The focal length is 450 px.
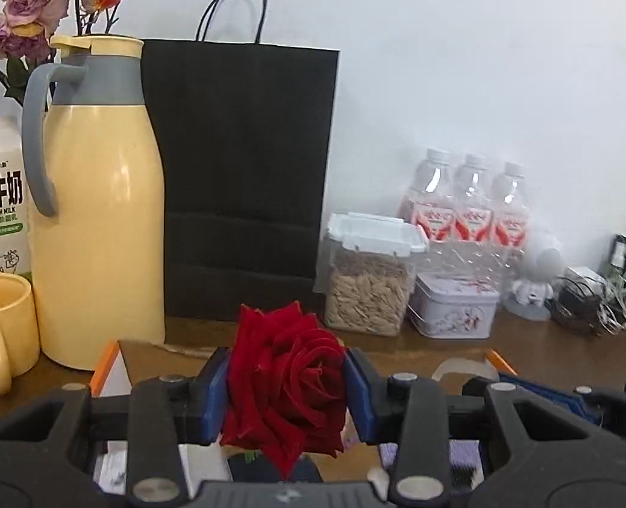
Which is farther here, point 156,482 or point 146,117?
point 146,117

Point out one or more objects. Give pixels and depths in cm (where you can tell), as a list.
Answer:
- open cardboard box (106, 370): 28.7 cm
- black paper bag (245, 183): 49.2 cm
- small tin (453, 313): 54.0 cm
- yellow thermos jug (100, 207): 34.9 cm
- red rose (287, 388): 13.3 cm
- clear seed container (372, 280)

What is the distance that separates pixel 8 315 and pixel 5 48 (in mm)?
261

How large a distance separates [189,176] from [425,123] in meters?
0.33

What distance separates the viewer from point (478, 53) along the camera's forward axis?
1.868ft

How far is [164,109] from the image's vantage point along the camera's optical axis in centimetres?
46.7

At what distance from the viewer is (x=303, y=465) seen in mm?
282

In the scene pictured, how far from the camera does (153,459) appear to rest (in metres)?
0.07

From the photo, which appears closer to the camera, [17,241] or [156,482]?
[156,482]

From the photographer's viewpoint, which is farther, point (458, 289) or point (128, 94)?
point (458, 289)

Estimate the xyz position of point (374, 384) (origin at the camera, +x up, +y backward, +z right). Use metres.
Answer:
(-0.033, -0.111, 0.016)

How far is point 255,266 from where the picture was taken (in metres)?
0.52

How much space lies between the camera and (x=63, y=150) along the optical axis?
327 mm

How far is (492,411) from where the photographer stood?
8.8 centimetres

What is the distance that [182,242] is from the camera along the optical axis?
0.51 m

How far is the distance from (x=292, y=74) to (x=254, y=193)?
0.455ft

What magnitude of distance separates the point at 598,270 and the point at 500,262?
26.3 cm

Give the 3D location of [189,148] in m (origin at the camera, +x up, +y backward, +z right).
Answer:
(0.118, -0.481, -0.137)
